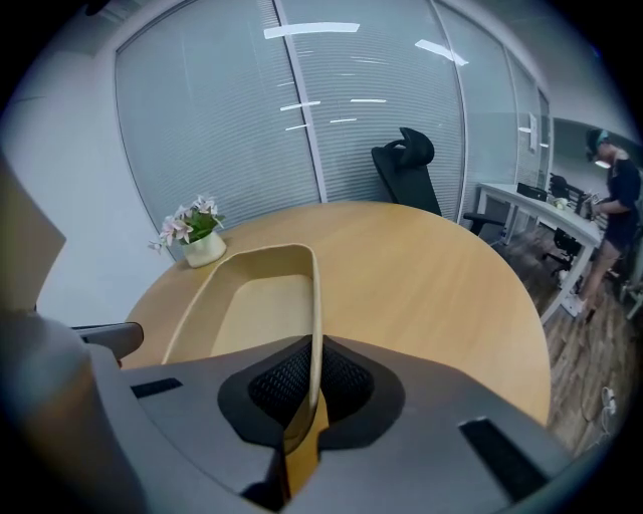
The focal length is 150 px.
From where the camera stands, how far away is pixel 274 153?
0.622m

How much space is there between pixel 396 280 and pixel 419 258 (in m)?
0.080

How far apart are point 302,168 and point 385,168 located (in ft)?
1.299

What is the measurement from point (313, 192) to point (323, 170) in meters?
0.122

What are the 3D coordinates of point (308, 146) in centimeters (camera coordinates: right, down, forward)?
(-5.4, -54.9, 63.0)

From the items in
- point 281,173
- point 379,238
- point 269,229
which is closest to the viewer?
point 379,238

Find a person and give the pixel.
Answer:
[613, 201]

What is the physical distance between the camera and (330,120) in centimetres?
57.0

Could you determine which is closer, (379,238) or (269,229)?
(379,238)

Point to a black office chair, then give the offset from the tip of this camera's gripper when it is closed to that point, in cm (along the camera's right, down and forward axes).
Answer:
(407,170), offset (40.2, -46.1, 46.7)

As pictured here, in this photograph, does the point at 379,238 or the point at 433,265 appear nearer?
the point at 433,265

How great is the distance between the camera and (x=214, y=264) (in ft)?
1.254

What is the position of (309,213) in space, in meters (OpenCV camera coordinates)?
(-0.041, -0.189, 0.597)

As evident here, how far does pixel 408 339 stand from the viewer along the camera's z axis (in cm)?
14.2

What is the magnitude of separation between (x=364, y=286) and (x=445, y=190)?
1.146 meters

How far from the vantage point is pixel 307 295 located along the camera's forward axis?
15.0 centimetres

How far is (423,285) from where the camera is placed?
198 millimetres

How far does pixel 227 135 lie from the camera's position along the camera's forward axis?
529mm

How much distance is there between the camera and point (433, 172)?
2.478 ft
